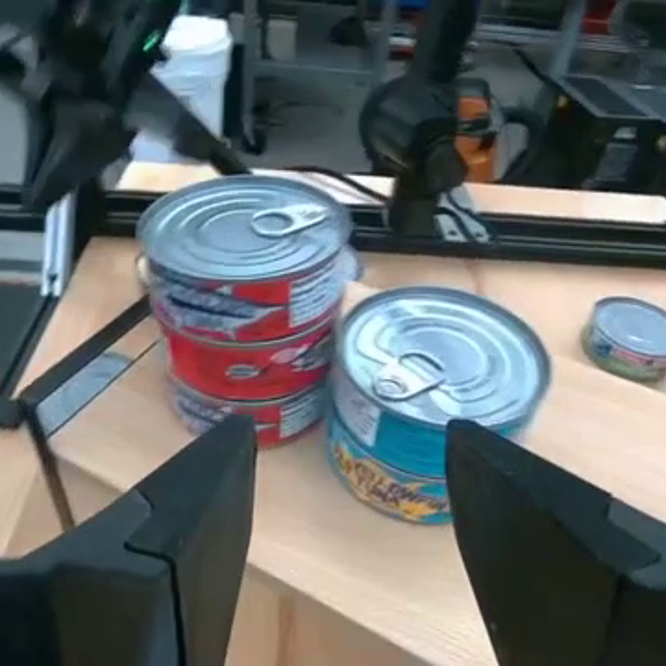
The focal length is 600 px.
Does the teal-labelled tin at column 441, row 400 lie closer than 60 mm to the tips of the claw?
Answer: no
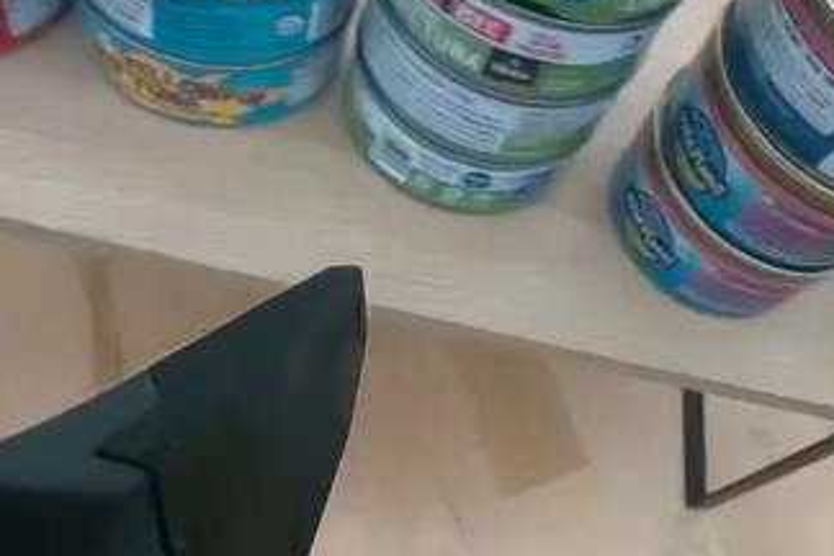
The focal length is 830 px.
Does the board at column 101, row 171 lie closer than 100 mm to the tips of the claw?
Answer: no
